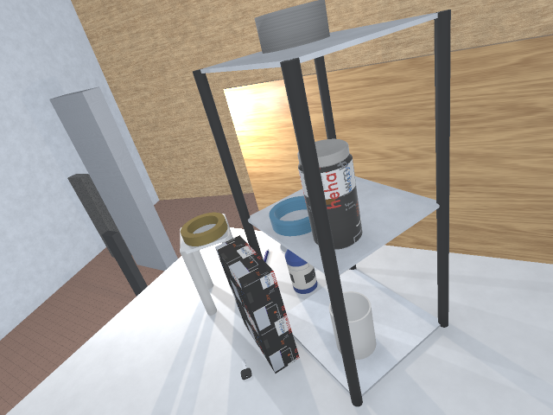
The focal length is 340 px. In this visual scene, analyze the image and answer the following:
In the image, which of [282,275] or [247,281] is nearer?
[247,281]

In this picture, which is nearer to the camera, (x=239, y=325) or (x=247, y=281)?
(x=247, y=281)

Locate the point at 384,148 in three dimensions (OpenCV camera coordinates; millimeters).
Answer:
(345, -188, 1081)

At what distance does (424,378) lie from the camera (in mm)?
588

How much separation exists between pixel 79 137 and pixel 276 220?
2.315 meters

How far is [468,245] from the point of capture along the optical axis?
3.655ft

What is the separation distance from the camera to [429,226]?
114.8 cm

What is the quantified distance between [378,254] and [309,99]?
1.809 feet

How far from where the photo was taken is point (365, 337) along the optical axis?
619mm

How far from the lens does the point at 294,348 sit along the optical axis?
66.2cm

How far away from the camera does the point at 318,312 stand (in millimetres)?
765

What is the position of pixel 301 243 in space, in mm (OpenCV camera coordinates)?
(40, 56, 536)

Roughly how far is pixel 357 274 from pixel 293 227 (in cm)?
36.5

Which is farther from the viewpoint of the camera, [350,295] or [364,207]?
[350,295]

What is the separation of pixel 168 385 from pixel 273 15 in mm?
700

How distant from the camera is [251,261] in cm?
61.3

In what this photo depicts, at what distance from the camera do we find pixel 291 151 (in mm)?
1261
